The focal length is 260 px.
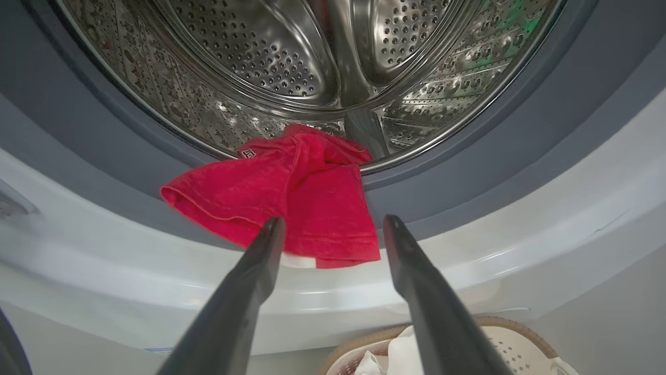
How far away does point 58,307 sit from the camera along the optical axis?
0.16 m

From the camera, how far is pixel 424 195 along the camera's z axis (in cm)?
21.3

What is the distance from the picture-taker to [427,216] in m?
0.20
